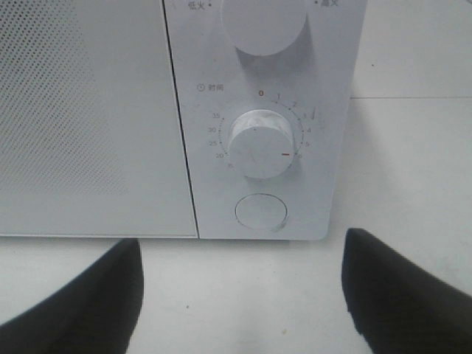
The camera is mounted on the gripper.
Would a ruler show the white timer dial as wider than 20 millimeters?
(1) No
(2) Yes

2

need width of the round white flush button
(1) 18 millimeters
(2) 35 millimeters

2

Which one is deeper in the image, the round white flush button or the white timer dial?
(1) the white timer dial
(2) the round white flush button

2

